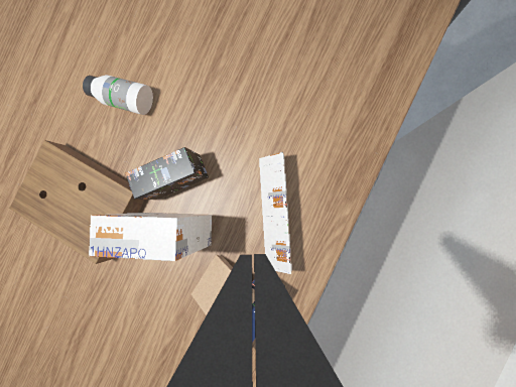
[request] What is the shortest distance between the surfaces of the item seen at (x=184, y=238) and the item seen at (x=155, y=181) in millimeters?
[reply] 19
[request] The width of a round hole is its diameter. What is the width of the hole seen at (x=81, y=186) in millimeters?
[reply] 13
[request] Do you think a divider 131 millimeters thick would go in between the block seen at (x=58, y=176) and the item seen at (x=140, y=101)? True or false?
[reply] False
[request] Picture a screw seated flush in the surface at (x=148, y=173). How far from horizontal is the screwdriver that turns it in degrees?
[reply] 90
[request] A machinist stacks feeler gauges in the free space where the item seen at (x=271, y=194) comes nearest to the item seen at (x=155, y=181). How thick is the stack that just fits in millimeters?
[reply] 76
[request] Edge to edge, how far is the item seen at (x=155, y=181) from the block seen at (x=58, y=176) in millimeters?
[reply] 9
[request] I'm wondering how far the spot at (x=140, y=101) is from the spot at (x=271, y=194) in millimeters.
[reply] 227
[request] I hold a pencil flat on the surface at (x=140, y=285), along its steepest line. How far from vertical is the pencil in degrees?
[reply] 90
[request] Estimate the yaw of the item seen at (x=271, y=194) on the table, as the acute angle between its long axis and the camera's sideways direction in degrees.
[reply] 86
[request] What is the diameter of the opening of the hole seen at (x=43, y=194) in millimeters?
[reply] 12
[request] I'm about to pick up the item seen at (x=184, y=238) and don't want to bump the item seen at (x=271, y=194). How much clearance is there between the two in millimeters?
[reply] 74
